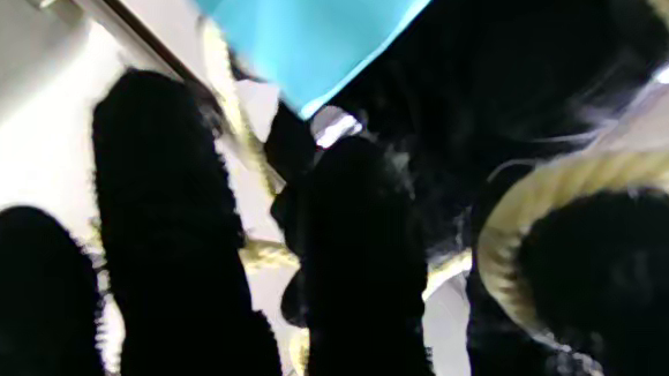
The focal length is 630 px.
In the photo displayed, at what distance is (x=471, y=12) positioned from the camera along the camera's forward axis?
0.493 feet

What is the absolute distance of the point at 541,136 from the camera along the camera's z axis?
0.14 metres

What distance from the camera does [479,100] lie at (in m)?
0.15

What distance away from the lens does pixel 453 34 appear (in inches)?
6.01

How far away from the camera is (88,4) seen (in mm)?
223

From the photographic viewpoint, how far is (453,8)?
15.3cm

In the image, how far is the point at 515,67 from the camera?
0.14m

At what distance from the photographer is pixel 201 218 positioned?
0.09 metres

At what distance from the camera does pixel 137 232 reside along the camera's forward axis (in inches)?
3.28
